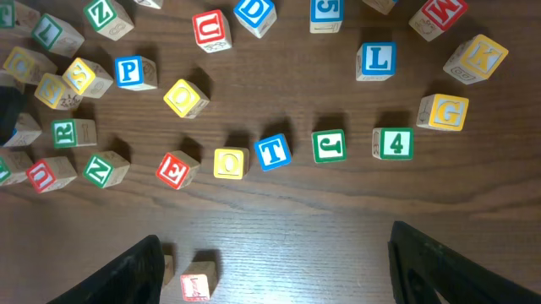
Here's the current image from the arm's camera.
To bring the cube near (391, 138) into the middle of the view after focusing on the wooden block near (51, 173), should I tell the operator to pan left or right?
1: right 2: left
1
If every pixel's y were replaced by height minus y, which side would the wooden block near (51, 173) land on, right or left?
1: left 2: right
1
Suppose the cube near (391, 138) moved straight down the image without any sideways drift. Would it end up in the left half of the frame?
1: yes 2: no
2
